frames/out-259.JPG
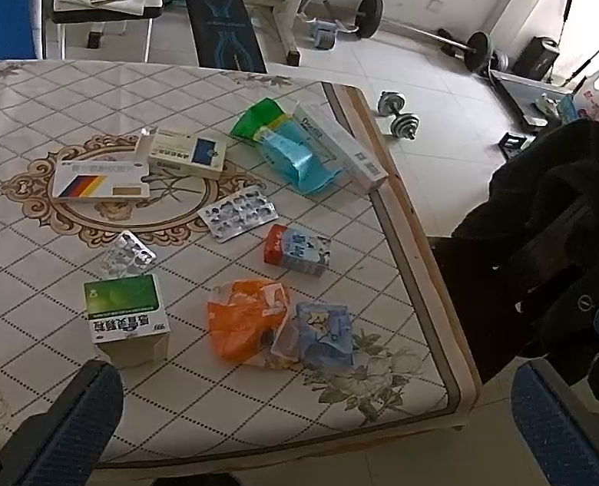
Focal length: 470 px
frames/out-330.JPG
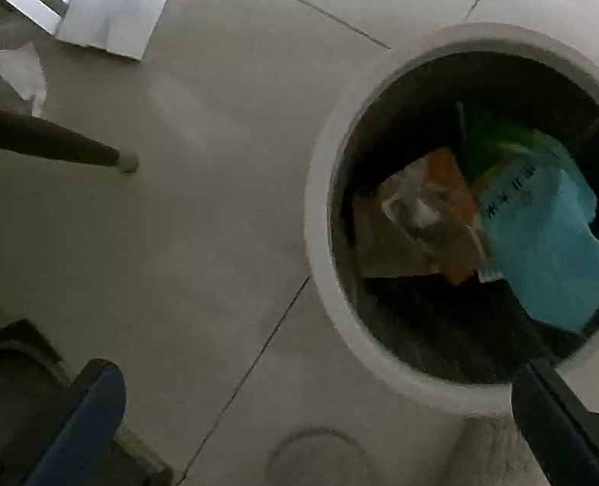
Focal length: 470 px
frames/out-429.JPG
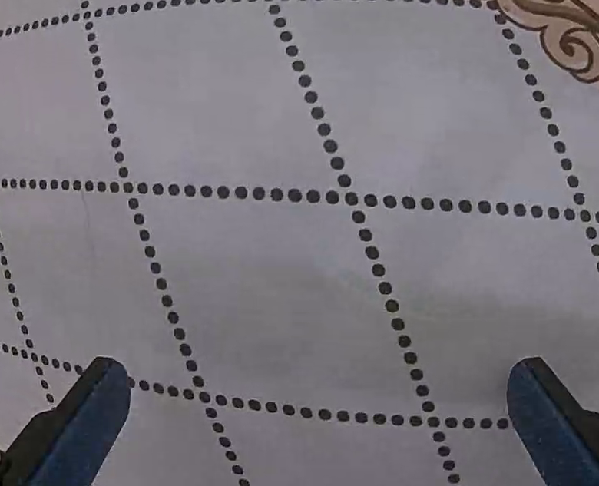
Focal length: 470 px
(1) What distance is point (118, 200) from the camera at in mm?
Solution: 141
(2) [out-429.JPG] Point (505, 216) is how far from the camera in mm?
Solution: 122
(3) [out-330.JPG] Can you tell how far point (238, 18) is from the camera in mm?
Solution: 527
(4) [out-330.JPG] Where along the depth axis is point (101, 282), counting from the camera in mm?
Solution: 552
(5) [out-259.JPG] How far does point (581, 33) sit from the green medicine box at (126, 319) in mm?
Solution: 3998
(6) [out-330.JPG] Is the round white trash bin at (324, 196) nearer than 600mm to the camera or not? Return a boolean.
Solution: true
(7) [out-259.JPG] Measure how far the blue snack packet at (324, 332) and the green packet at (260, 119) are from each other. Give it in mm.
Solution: 377
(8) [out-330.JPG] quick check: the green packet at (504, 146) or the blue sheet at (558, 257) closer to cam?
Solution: blue sheet
